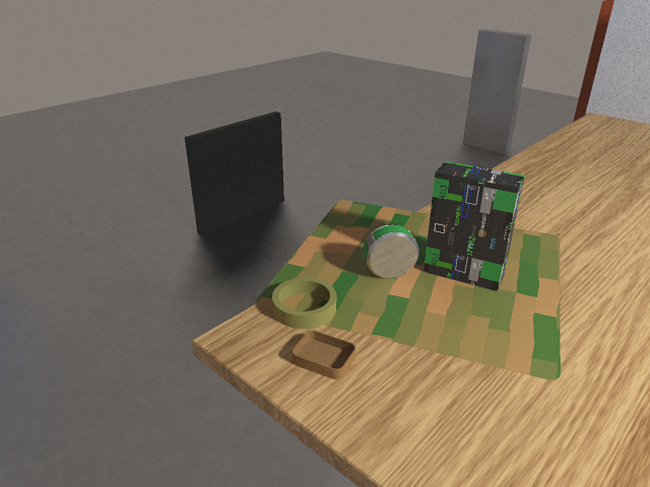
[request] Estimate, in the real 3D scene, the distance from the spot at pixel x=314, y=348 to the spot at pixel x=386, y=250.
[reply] 20.5cm
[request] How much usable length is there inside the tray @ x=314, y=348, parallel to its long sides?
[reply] 6.9cm
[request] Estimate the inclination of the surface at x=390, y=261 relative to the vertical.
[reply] 0 deg
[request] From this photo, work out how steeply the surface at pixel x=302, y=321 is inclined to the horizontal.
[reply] 90 deg
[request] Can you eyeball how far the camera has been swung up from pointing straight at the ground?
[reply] 60 deg
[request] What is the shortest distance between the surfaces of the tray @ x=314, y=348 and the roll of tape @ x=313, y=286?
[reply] 2.5cm
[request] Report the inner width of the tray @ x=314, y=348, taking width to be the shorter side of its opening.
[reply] 5.2cm
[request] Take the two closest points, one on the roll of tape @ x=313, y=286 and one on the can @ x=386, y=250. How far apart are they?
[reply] 7.5cm
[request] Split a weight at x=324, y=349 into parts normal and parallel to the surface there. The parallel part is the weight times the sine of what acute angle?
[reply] 1 deg
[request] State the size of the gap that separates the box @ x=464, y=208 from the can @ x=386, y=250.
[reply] 1.5cm
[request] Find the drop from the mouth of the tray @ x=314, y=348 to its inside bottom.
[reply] 1.5cm
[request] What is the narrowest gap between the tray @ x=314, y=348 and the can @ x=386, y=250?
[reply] 16.5cm
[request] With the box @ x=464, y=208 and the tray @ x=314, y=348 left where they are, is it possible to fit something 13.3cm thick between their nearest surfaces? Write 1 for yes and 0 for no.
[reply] 1
